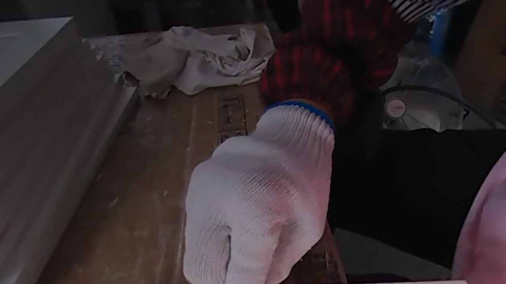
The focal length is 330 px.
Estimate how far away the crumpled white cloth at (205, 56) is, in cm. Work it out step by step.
Opposite edges: (123, 66), (274, 48)
Physical size ~ 21.8 cm
Size in pixels = sqrt((274 - 123)**2 + (66 - 48)**2) = 152 px
Distance from the camera = focal length * physical size / size in pixels = 330 * 21.8 / 152 = 47.3 cm
